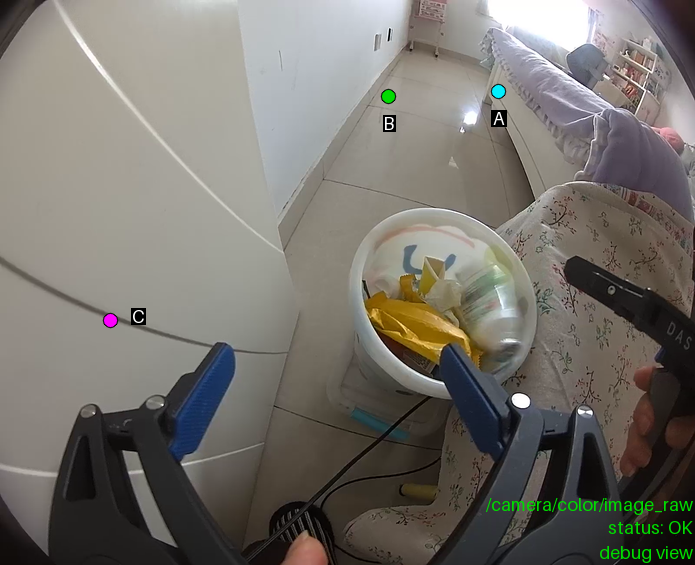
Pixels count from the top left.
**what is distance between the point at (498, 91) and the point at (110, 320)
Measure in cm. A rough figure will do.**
173 cm.

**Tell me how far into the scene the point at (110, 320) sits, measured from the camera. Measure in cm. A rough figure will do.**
9 cm.

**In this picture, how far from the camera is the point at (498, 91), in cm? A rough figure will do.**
103 cm.

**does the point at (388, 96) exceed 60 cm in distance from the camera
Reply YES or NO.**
YES.

